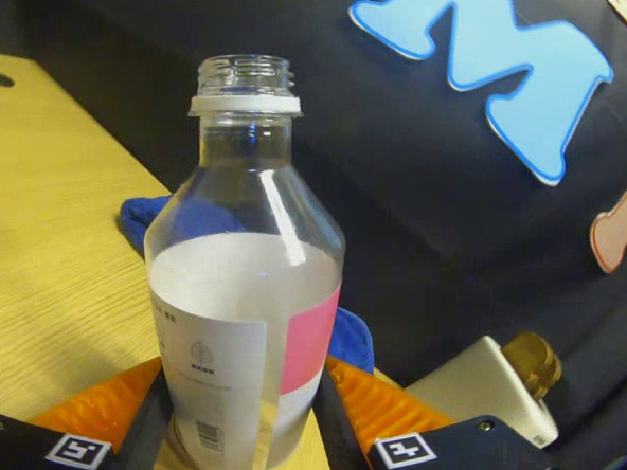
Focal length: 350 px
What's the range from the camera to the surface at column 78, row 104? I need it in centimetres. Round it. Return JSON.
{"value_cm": 39}
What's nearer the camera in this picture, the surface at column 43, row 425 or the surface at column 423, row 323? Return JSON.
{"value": "surface at column 43, row 425"}
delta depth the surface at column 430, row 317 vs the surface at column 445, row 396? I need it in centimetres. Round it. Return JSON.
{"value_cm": 9}
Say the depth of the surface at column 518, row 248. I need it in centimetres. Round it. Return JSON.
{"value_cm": 38}
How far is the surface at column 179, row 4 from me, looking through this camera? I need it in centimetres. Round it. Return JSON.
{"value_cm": 33}
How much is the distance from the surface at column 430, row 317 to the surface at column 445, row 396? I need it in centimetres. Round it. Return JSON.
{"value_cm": 13}
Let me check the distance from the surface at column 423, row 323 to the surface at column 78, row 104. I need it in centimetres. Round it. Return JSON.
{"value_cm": 63}
